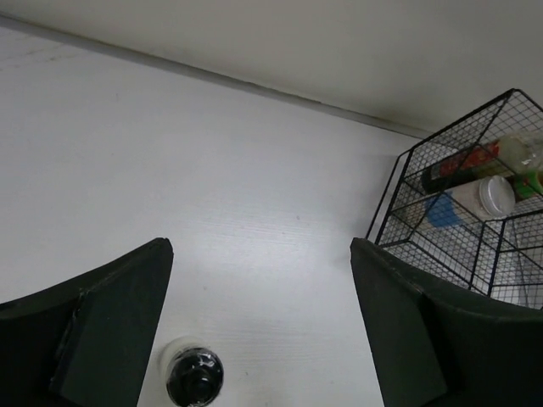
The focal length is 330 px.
Is pixel (463, 360) nearer than 5 inches to the camera or not? Yep
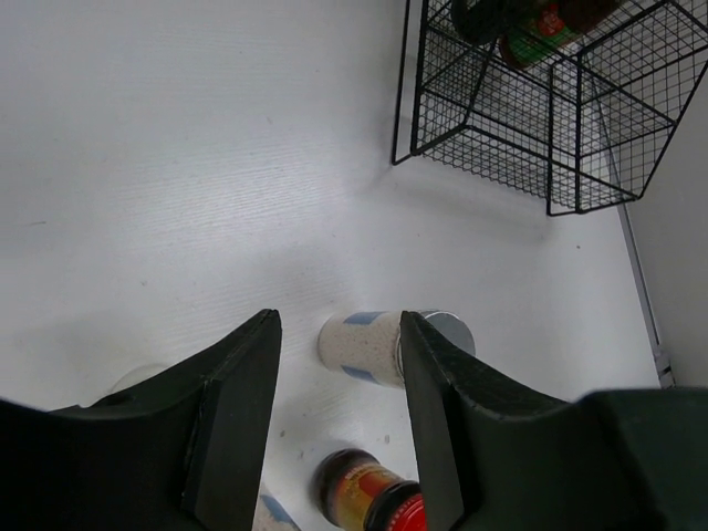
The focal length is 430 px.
Is pixel (371, 418) nearer than 20 inches to the camera or not? Yep
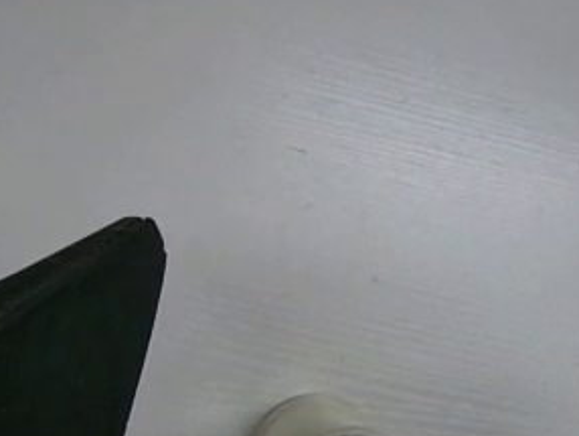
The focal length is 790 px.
Is pixel (444, 31) nearer than 40 inches to the camera or not? Yep
